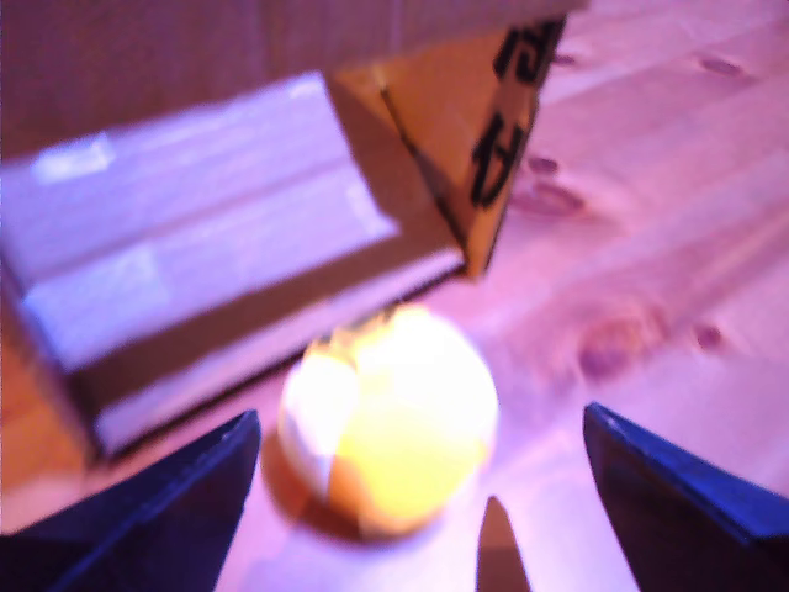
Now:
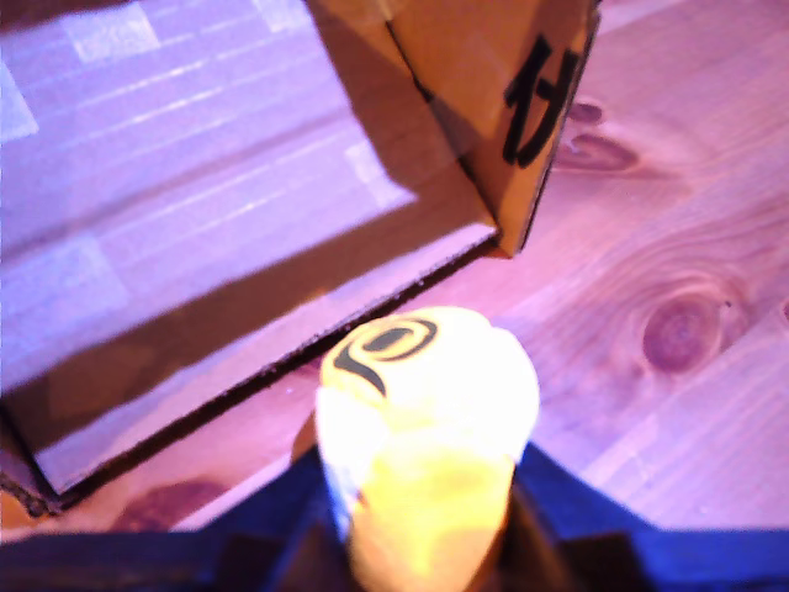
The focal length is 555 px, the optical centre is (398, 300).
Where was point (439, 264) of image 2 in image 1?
[416, 284]
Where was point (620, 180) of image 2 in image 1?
[569, 223]
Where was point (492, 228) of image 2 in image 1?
[461, 258]
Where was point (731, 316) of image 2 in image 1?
[651, 337]
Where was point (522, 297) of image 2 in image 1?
[483, 315]
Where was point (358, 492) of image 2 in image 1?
moved
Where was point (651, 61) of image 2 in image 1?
[602, 123]
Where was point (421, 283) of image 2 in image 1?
[401, 300]
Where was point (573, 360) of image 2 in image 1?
[523, 367]
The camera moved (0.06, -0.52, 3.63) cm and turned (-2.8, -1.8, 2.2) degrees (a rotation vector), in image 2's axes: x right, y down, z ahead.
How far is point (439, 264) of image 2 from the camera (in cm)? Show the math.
In image 1: (416, 284)
Lens distortion: small
With the camera's turn undone = (416, 284) rotated by (2.8, 1.8, -2.2) degrees = (432, 256)
Parallax in y = 256 - 264 = -8 px, too small to triangulate
Depth by eye ≈ 17.4 cm
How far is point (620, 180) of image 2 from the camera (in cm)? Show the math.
In image 1: (569, 223)
Lens distortion: small
With the camera's turn undone = (569, 223) rotated by (2.8, 1.8, -2.2) degrees = (586, 187)
Parallax in x = 586 - 620 = -34 px
Pixels from centre = 586 - 398 = 188 px
Depth = (focal length * move right - pixels from centre * move ahead) / parallax = (555 * 0.06 - 188 * 3.63) / (-34) = (33.3 - 682.44) / (-34) = -649.14 / (-34) = 19.1 cm
